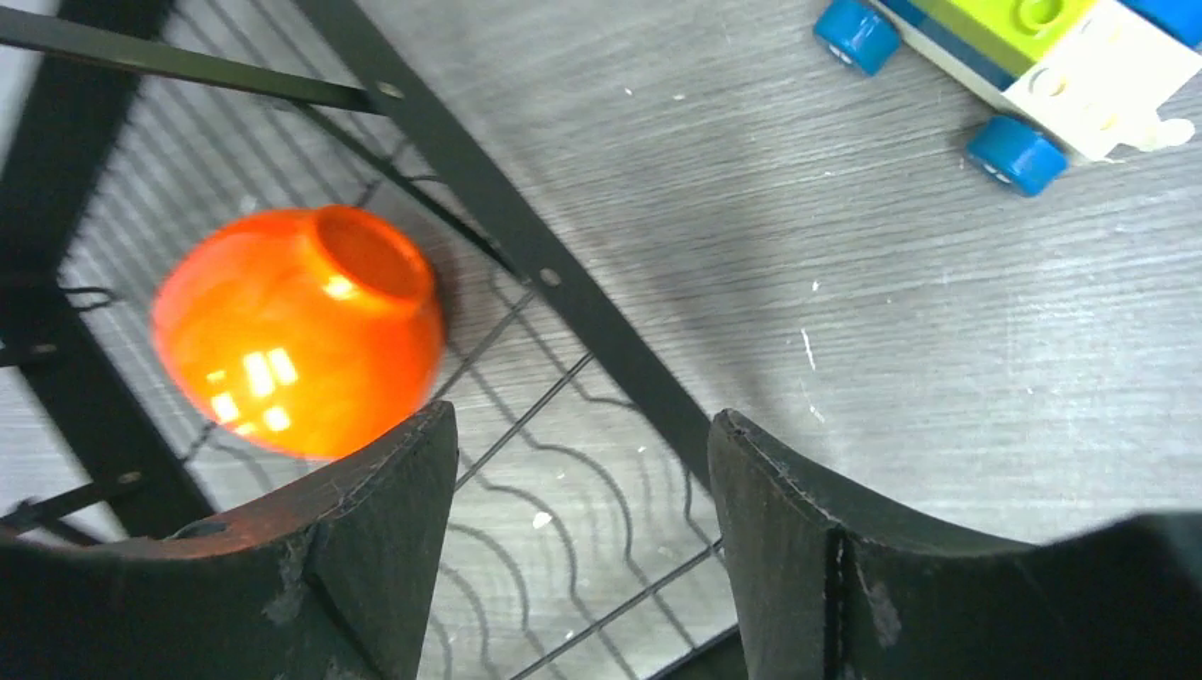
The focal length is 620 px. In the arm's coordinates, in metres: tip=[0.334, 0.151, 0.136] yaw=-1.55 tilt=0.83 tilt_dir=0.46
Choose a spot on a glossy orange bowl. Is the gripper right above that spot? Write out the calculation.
Glossy orange bowl: pixel (298, 315)
Where the gripper would land: (703, 354)
Gap right in the picture ≈ -0.122 m
Gap up in the picture ≈ 0.020 m
Picture right, in the arm's axes = (cos(yaw), sin(yaw)) = (cos(-1.55), sin(-1.55)) = (0.021, -1.000)
Picture up, in the arm's axes = (-sin(yaw), cos(yaw)) = (1.000, 0.021)
Move = gap right × picture right + gap up × picture up = -0.122 × (0.021, -1.000) + 0.020 × (1.000, 0.021) = (0.017, 0.122) m
Goal = tip + move = (0.334, 0.151) + (0.017, 0.122) = (0.351, 0.273) m
Length of the move = √(0.017² + 0.122²) = 0.123 m
Lined up (within 0.02 m)? 0.123 ≥ 0.02, so no
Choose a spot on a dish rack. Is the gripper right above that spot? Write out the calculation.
Dish rack: pixel (218, 109)
Where the gripper would land: (703, 354)
Gap right in the picture ≈ -0.272 m
Gap up in the picture ≈ 0.121 m
Picture right, in the arm's axes = (cos(yaw), sin(yaw)) = (cos(-1.55), sin(-1.55)) = (0.021, -1.000)
Picture up, in the arm's axes = (-sin(yaw), cos(yaw)) = (1.000, 0.021)
Move = gap right × picture right + gap up × picture up = -0.272 × (0.021, -1.000) + 0.121 × (1.000, 0.021) = (0.115, 0.275) m
Goal = tip + move = (0.334, 0.151) + (0.115, 0.275) = (0.449, 0.426) m
Length of the move = √(0.115² + 0.275²) = 0.298 m
Lined up (within 0.02 m)? 0.298 ≥ 0.02, so no
